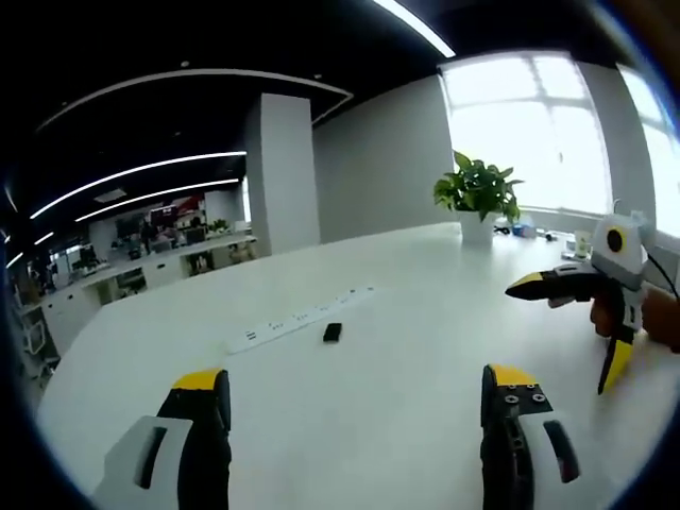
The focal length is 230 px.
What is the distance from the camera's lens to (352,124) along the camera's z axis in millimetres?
2739

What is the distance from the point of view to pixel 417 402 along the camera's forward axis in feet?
0.53

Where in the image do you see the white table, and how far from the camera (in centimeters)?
(425, 319), 29.9 centimeters

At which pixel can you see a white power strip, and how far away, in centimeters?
(298, 317), 33.9 centimeters

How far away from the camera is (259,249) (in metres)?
2.67

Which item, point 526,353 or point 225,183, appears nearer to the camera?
point 526,353

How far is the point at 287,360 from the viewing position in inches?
9.28

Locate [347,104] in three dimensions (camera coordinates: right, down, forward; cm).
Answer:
(-4.0, -238.0, 265.7)

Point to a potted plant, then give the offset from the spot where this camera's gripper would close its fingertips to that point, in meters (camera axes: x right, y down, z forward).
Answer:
(478, 191), offset (0.450, -0.317, 0.540)

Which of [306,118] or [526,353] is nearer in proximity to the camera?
[526,353]

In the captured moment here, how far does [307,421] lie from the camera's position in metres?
0.15

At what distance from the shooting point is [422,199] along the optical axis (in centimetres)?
235.8

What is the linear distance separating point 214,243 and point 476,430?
8.751ft

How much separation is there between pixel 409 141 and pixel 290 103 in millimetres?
1532

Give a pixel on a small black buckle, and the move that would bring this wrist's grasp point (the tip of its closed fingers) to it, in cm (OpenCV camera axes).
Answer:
[333,333], offset (-2.0, 3.3, 15.6)

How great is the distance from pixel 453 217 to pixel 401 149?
1.01 metres

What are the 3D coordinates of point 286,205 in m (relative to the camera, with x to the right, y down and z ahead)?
(-0.737, -0.713, 2.437)

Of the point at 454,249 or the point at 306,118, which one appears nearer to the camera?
the point at 454,249

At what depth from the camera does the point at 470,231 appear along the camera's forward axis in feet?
2.55

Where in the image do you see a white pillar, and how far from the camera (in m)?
[282, 170], 2.318 m

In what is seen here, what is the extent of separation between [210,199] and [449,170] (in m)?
5.91

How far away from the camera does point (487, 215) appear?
720 mm
